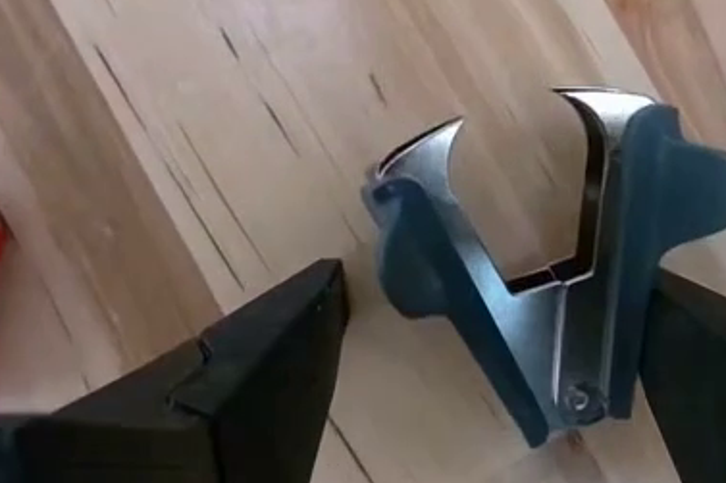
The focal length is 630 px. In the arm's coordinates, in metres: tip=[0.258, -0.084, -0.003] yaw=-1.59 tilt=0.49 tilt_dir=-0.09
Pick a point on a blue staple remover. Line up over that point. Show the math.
Blue staple remover: pixel (555, 289)
Going straight down, the gripper lands at: (491, 303)
Error right in the image: about 0.009 m
Error up in the image: about 0.002 m
Image right, in the arm's axes = (cos(yaw), sin(yaw)) = (cos(-1.59), sin(-1.59)) = (-0.019, -1.000)
Image up, in the arm's axes = (-sin(yaw), cos(yaw)) = (1.000, -0.019)
Move = error right * image right + error up * image up = 0.009 * (-0.019, -1.000) + 0.002 * (1.000, -0.019) = (0.002, -0.009) m
Goal = tip + move = (0.258, -0.084) + (0.002, -0.009) = (0.260, -0.093) m
Length of the move = sqrt(0.002^2 + (-0.009)^2) = 0.009 m
Lined up already (within 0.02 m)? 0.009 < 0.02, so yes
